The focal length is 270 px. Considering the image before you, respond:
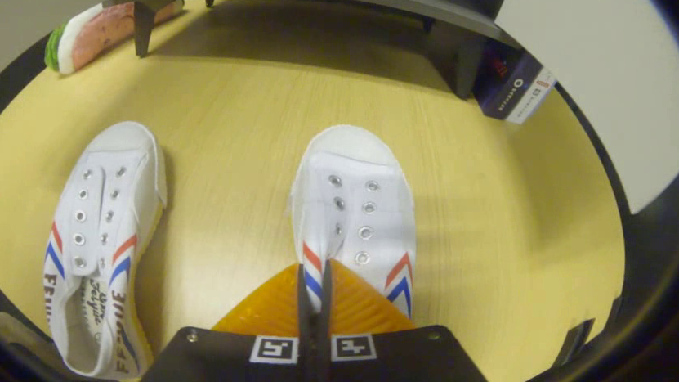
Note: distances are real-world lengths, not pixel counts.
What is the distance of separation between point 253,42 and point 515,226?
385 mm

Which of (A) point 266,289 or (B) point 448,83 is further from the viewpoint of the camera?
(B) point 448,83

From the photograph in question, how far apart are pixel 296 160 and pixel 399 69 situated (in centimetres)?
20.7

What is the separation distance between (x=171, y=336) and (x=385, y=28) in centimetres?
52.2

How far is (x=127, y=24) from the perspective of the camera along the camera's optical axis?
0.743ft

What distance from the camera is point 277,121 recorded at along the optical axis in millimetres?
213

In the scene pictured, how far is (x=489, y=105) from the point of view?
26.7 cm

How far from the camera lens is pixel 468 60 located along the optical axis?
0.798ft

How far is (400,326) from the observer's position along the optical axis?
0.293 feet

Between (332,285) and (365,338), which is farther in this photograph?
(332,285)

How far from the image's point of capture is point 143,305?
0.392ft

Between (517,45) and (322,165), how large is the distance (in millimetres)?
251

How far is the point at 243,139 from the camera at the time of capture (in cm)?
19.6

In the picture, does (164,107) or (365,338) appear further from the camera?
(164,107)

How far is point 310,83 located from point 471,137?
0.600 feet

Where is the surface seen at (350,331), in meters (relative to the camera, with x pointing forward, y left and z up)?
(0.086, -0.006, -0.061)

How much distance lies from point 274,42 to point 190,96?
0.148 metres

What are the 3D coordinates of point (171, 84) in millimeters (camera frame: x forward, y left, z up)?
(215, 179, 125)

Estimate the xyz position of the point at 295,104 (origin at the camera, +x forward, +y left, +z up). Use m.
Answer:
(0.227, 0.040, 0.091)

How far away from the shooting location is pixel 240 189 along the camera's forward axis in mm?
175

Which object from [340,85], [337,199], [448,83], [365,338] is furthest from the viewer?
[448,83]

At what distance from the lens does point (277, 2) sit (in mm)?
378

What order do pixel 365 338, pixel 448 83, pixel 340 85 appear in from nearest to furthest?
pixel 365 338 → pixel 340 85 → pixel 448 83
